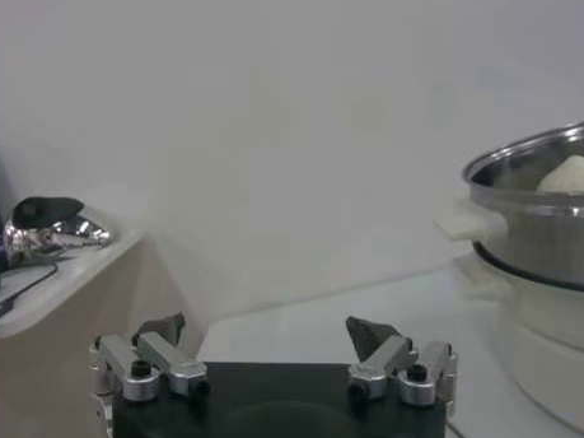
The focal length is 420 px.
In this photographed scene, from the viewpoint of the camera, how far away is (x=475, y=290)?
1.343 feet

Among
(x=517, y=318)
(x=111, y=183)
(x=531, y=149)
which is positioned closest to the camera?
(x=517, y=318)

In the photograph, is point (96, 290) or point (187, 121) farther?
point (96, 290)

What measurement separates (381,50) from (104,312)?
0.70 metres

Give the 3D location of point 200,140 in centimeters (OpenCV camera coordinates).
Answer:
(-16.1, -13.7, 72.1)

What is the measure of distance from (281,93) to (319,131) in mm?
90

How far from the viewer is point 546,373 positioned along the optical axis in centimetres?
38.8

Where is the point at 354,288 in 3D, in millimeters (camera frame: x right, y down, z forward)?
(111, 126, 777)

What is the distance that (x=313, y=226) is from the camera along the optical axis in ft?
2.47

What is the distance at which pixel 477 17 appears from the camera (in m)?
0.67

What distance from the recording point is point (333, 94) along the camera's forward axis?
70.1 centimetres

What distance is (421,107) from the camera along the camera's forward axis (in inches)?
27.71

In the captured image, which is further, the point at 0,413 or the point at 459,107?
the point at 0,413

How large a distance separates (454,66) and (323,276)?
0.41m

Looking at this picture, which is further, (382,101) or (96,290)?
(96,290)

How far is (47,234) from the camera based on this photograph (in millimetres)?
690

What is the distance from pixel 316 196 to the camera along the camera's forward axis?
29.18 inches

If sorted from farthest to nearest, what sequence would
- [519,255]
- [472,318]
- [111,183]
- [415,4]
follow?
[111,183] > [415,4] > [472,318] > [519,255]

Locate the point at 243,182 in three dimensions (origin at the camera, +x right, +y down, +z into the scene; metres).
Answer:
(-0.087, -0.064, 0.738)

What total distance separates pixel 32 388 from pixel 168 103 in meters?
0.68

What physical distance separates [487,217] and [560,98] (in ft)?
1.44

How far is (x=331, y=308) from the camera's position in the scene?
72.4 cm

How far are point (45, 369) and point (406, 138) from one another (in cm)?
85.1
